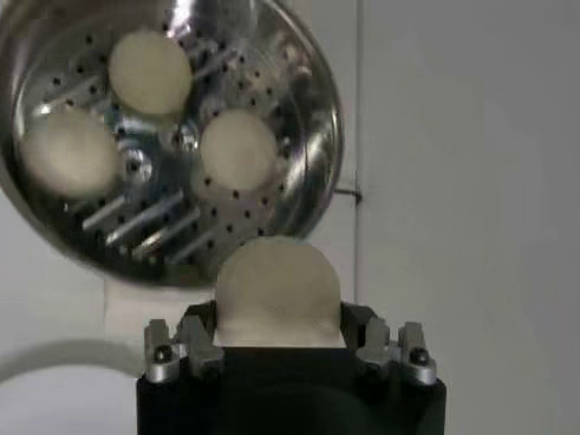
**Question:** Distance of the spot at (414, 62) relative to the spot at (552, 36)? (in cm)
**Answer:** 19.7 centimetres.

**Question:** When you look at this picture and think about how far things are from the camera, which would you say is nearer, the spot at (121, 132) or the spot at (333, 214)?
**Answer:** The spot at (121, 132).

**Question:** Is the spot at (436, 77) farther from the camera than the spot at (490, 168), or is it the other way around?
**Answer:** The spot at (436, 77).

**Question:** So how far is the spot at (280, 376) from the spot at (490, 168)? (in cm)
**Answer:** 37.0 centimetres.

**Question:** How far is it from the spot at (436, 77) over to the spot at (121, 132)? (in cm)
**Answer:** 39.4 centimetres.

**Question:** the depth at the spot at (280, 376)? (in cm)
**Answer:** 14.7 centimetres.

**Question:** Tell me the distance from the camera to the spot at (552, 36). (in cm)
**Answer:** 38.3 centimetres.

